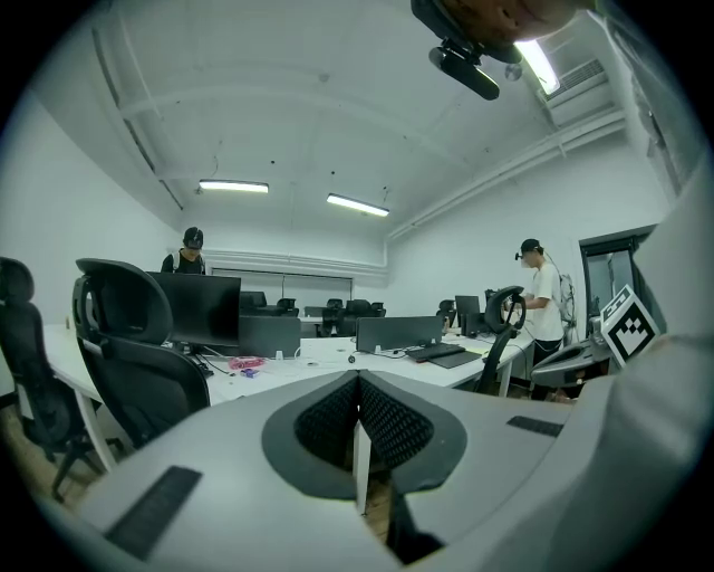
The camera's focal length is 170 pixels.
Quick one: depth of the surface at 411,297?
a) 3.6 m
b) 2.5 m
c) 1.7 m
a
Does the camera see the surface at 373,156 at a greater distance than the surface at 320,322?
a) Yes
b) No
b
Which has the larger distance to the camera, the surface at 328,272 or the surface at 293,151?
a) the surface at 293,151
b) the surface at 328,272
b
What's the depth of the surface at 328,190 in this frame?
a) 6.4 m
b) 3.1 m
b
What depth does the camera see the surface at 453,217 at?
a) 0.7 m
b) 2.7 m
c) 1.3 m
b
